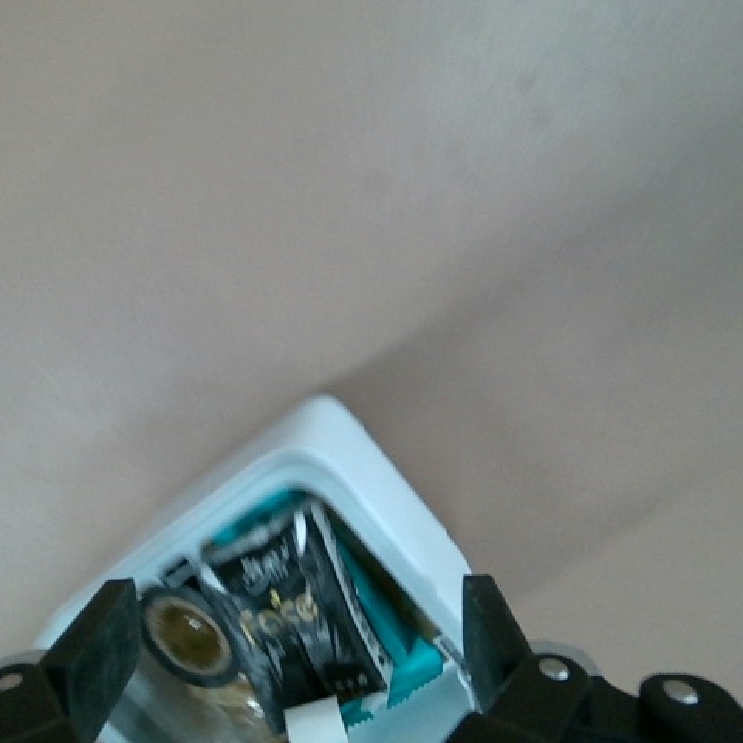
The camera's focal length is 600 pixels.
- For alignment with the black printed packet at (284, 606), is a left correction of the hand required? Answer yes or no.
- yes
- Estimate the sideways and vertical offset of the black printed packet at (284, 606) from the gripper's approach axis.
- 0.011 metres to the left, 0.037 metres down
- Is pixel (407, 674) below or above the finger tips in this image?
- below
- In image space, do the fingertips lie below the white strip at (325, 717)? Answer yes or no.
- no
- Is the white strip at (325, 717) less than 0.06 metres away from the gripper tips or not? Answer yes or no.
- no
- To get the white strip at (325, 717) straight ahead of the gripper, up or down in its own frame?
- down
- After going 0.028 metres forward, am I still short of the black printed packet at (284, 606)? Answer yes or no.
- yes
